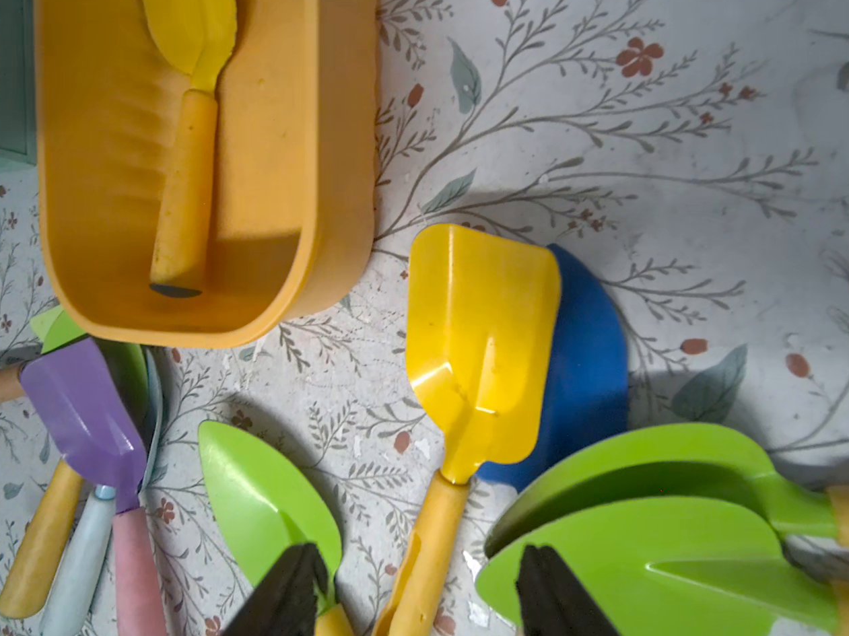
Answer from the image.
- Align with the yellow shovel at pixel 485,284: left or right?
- right
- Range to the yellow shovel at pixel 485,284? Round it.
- roughly 18 cm
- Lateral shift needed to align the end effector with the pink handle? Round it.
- 17 cm to the left
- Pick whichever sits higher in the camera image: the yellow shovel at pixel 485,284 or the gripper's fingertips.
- the yellow shovel at pixel 485,284
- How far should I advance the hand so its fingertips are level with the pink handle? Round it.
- roughly 11 cm
